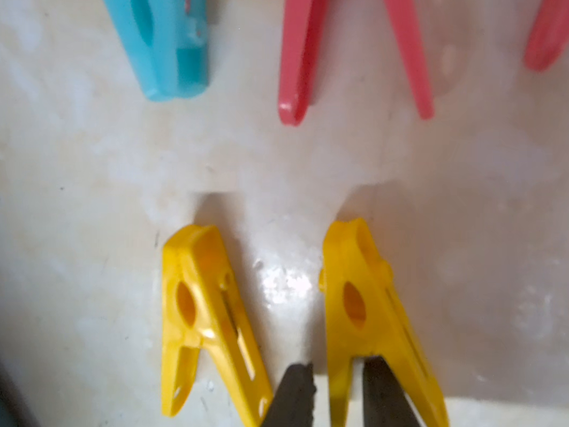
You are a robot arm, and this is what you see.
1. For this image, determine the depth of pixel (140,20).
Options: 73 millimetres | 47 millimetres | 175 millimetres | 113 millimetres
73 millimetres
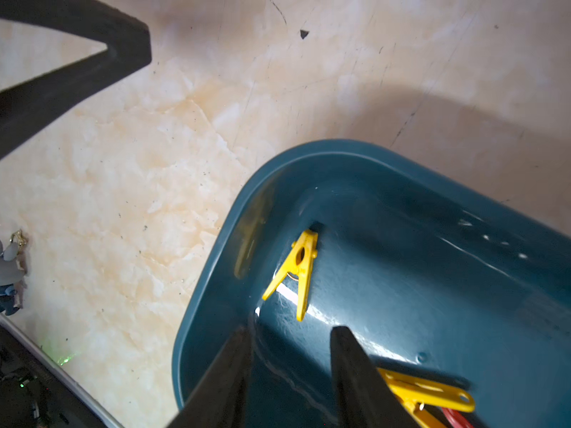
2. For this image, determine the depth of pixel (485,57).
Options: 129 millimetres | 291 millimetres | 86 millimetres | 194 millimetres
129 millimetres
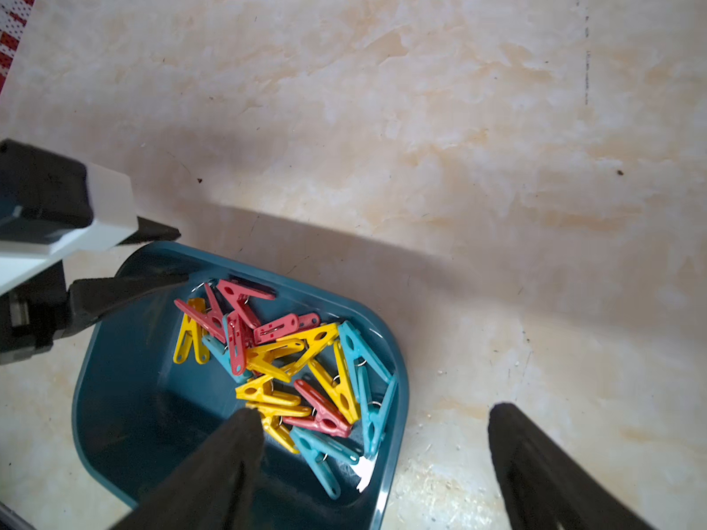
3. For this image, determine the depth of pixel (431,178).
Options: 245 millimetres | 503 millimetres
245 millimetres
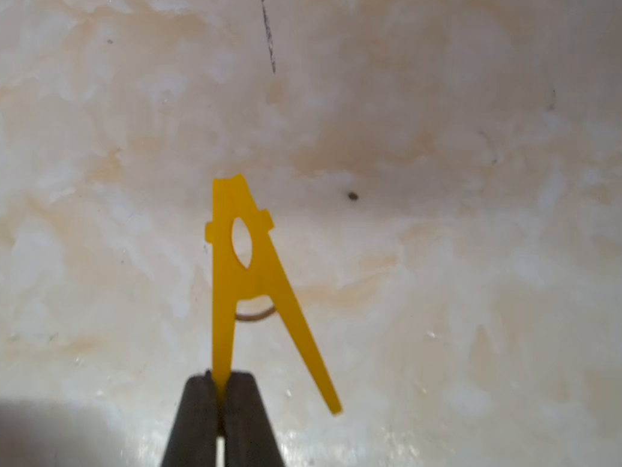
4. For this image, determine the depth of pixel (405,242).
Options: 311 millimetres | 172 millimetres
172 millimetres
